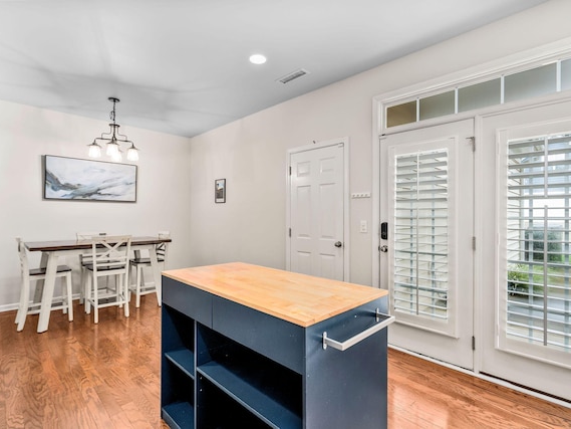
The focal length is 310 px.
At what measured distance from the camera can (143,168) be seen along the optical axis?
500 cm

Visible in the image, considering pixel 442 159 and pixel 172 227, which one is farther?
pixel 172 227

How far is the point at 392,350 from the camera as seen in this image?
9.31 ft

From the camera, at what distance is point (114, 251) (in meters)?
3.66

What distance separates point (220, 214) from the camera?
4.95 m

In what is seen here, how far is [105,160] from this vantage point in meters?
4.61

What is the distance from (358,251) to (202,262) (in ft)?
10.3

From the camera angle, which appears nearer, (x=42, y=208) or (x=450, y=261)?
(x=450, y=261)

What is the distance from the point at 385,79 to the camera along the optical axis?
9.56 feet

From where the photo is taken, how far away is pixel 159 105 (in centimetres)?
398

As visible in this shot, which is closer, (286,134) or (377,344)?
(377,344)

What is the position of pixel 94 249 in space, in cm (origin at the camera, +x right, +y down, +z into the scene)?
(-217, 40, 347)

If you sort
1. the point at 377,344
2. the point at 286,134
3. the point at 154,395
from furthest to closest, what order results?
the point at 286,134
the point at 154,395
the point at 377,344

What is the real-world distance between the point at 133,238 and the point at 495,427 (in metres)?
4.45

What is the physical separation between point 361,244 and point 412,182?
79cm

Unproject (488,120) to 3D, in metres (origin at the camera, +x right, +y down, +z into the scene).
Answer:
(1.51, -0.70, 2.32)

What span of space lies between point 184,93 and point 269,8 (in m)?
1.83

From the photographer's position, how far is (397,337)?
9.28 feet

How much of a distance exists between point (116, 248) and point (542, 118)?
4240 millimetres

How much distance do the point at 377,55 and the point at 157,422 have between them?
3.23 meters

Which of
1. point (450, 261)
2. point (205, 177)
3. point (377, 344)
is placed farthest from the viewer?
point (205, 177)

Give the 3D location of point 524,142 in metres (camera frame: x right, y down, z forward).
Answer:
(1.65, -0.50, 2.15)

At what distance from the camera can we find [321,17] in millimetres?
2238
